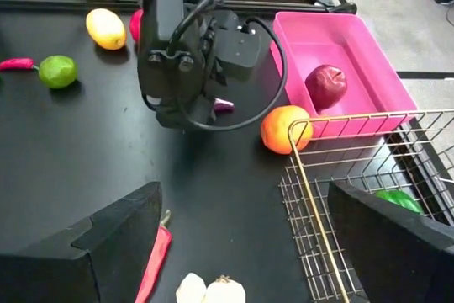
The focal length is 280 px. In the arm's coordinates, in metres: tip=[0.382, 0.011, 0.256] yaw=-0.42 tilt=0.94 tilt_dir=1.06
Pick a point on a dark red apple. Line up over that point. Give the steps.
Dark red apple: at (325, 82)
Where the gripper would land: (209, 282)
Gap right in the image ≈ 0.167 m
Gap up in the image ≈ 0.274 m
Image right, in the arm's axes = (cos(yaw), sin(yaw)) = (cos(-0.42), sin(-0.42)) = (0.913, -0.408)
Image up, in the arm's axes = (-sin(yaw), cos(yaw)) = (0.408, 0.913)
Move = gap right · image right + gap up · image up = 0.167 · (0.913, -0.408) + 0.274 · (0.408, 0.913) = (0.264, 0.182) m
Target = tip + move = (0.382, 0.011) + (0.264, 0.182) = (0.646, 0.193) m
Length of the move = √(0.264² + 0.182²) = 0.321 m
Lined up already (within 0.02 m)? 0.321 ≥ 0.02, so no
